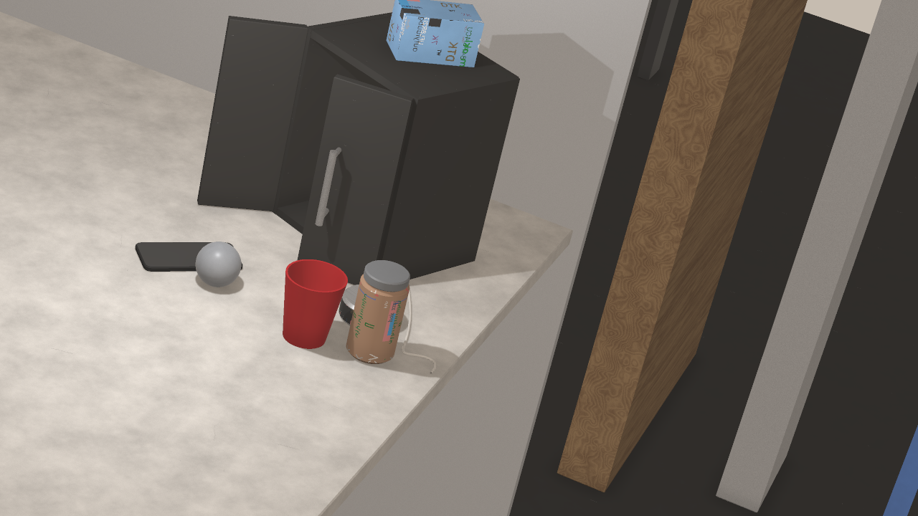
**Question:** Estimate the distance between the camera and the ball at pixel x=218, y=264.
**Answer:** Roughly 2.98 metres.

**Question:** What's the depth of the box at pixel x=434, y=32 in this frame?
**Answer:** The box at pixel x=434, y=32 sits about 3.05 metres away.

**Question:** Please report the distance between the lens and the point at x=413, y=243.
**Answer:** About 3.12 metres from the camera.

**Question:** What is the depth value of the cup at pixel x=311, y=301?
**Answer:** 2.87 metres or so.

